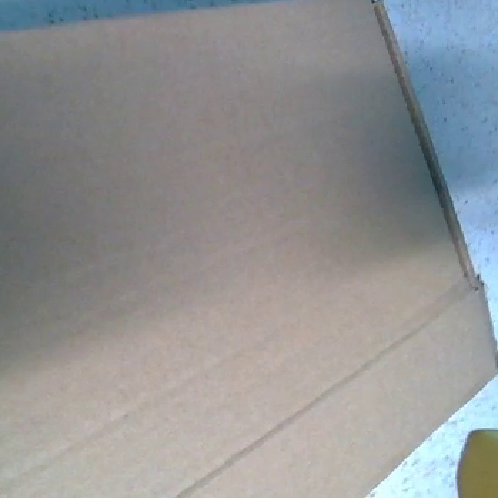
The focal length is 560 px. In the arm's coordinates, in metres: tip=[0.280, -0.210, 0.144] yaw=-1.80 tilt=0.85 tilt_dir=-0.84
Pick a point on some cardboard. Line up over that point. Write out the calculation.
Cardboard: pixel (144, 260)
Where the gripper would land: (35, 416)
Offset right in the image ≈ 0.035 m
Offset up in the image ≈ 0.049 m
Image right, in the arm's axes = (cos(yaw), sin(yaw)) = (cos(-1.80), sin(-1.80)) = (-0.227, -0.974)
Image up, in the arm's axes = (-sin(yaw), cos(yaw)) = (0.974, -0.227)
Move = offset right · image right + offset up · image up = 0.035 · (-0.227, -0.974) + 0.049 · (0.974, -0.227) = (0.040, -0.045) m
New position = tip + move = (0.280, -0.210) + (0.040, -0.045) = (0.320, -0.255) m
Distance to move = √(0.040² + (-0.045)²) = 0.060 m
Lined up before the move (within 0.02 m)? 0.060 ≥ 0.02, so no
